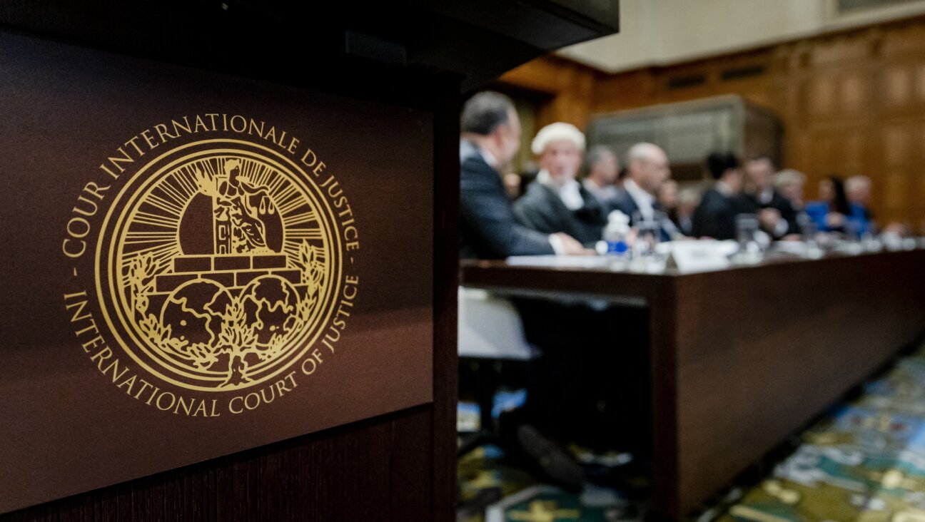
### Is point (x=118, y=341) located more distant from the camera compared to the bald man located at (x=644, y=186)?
nope

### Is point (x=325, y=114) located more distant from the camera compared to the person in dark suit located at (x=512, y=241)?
nope

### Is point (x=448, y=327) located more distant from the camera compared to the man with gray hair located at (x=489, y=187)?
nope

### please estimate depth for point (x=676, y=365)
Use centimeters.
149.3

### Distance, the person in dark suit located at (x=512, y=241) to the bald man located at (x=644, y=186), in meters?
1.798

